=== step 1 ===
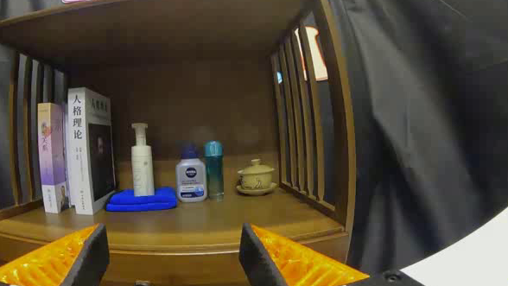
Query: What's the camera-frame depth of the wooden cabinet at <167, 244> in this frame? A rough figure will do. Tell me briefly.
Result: I'd estimate 0.33 m.
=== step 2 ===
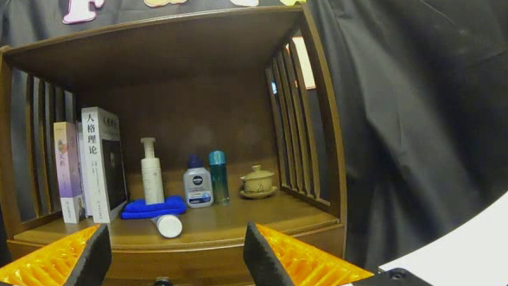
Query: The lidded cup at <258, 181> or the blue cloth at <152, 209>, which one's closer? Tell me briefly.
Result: That would be the blue cloth.
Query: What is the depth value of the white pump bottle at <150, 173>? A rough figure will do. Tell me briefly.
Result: Around 0.59 m.
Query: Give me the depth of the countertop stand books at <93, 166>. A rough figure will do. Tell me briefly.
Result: 0.48 m, roughly.
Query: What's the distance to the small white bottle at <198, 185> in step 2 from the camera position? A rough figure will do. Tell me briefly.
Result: About 0.60 m from the camera.
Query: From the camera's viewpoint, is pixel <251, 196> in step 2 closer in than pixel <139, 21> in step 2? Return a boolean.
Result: False
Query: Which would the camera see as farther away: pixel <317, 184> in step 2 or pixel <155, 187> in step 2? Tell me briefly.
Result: Pixel <155, 187> in step 2 is the farther one.
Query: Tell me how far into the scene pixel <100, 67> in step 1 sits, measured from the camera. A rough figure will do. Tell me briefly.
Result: The depth is 0.59 m.
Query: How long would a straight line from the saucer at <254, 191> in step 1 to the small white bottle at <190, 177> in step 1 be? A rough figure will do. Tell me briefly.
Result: About 0.14 m.
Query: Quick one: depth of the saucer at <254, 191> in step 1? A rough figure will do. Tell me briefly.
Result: Somewhere near 0.58 m.
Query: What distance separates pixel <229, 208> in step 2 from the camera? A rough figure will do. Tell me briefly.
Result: I'd say 0.58 m.
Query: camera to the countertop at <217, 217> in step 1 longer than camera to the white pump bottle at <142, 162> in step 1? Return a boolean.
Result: False
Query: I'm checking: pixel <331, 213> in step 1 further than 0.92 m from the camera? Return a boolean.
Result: False
